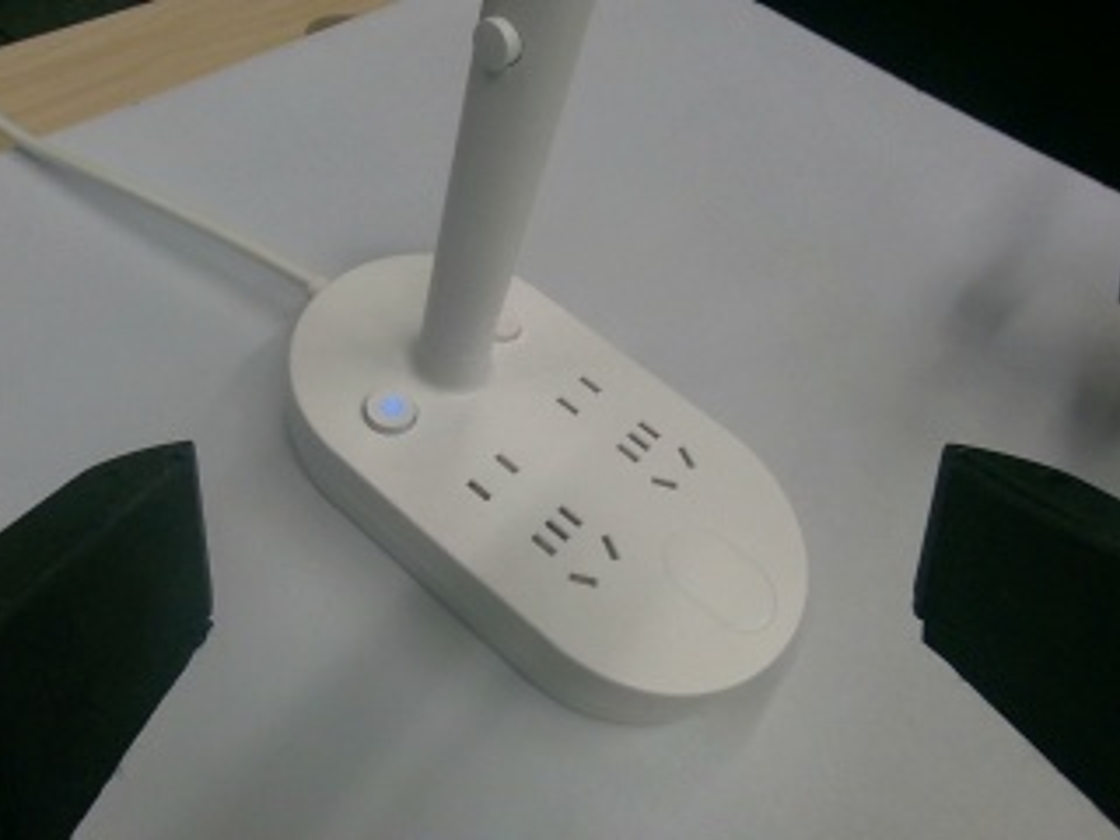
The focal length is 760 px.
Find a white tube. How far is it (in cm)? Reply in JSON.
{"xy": [512, 57], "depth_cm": 14.9}
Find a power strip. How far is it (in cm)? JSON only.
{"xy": [579, 512], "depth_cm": 21.9}
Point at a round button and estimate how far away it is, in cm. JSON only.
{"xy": [390, 411], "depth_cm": 22.4}
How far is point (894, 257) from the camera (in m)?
0.377
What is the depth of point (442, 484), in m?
0.217
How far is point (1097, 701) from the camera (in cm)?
6.9
